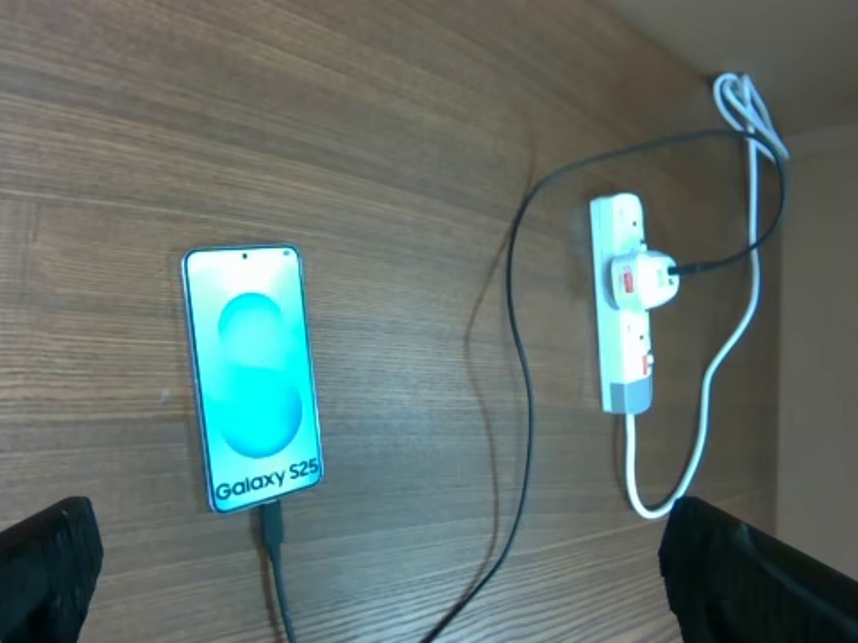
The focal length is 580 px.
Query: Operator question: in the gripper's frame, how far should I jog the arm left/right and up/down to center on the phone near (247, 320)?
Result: Left: 78 millimetres, down: 72 millimetres.
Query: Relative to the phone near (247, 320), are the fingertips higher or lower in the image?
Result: Lower.
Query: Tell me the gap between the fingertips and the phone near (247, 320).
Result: Around 249 millimetres.
